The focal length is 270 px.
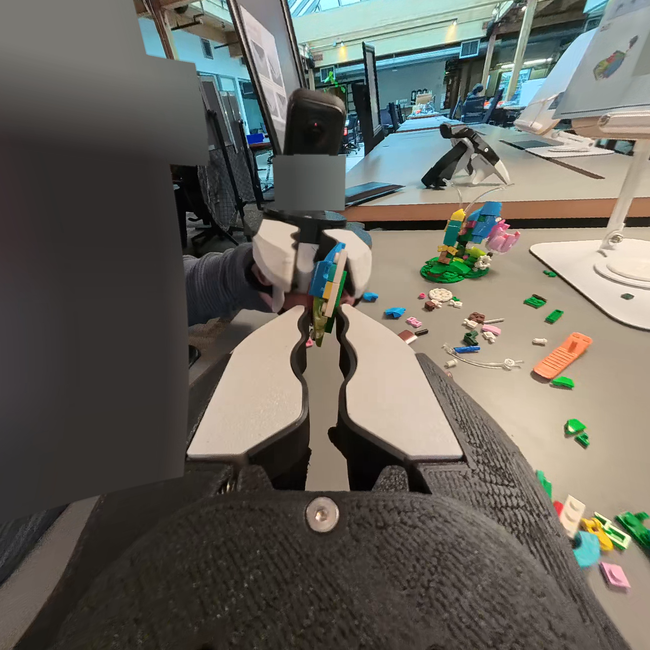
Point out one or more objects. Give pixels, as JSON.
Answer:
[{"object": "worktop", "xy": [501, 413]}]

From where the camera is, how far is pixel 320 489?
188 mm

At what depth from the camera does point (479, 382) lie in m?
0.244

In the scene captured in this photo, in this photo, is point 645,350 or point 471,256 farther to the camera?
point 471,256

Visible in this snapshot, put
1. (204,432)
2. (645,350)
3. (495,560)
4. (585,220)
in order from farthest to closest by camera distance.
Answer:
(585,220)
(645,350)
(204,432)
(495,560)

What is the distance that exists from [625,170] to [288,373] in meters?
0.909

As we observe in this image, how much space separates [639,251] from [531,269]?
0.152m

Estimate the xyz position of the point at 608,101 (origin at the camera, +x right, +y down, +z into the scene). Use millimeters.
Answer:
(342, -270, 330)

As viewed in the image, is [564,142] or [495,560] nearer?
[495,560]

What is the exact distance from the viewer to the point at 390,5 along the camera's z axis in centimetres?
484.6

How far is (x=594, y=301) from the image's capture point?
0.311m

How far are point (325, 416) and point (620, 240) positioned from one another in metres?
0.483

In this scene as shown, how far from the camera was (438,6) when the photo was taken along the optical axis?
15.651 feet

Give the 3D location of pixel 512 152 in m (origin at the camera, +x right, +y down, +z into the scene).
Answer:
(0.637, -0.587, 0.927)

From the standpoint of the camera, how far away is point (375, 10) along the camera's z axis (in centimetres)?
492.2

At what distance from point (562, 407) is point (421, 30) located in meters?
7.360

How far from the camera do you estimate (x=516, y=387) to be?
9.28 inches

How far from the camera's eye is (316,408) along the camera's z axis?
9.47 inches
